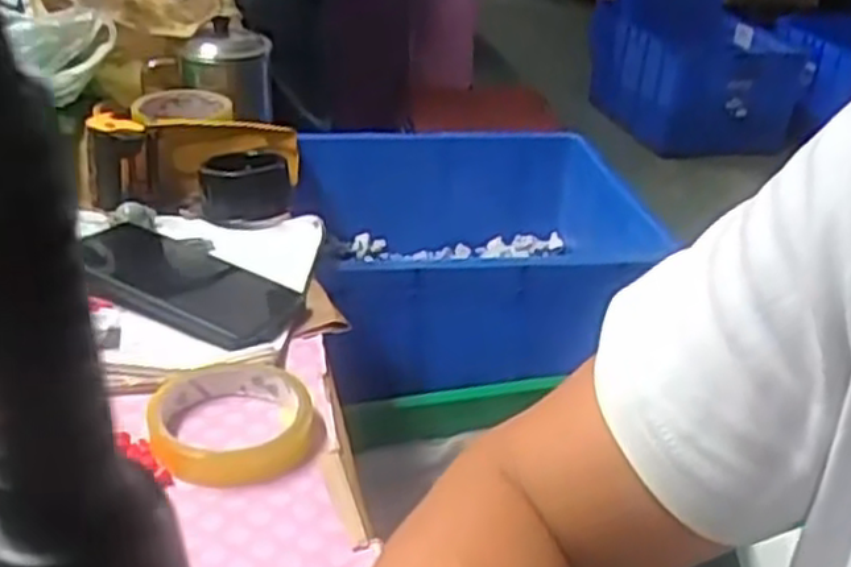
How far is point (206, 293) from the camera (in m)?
0.623
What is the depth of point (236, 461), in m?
0.508
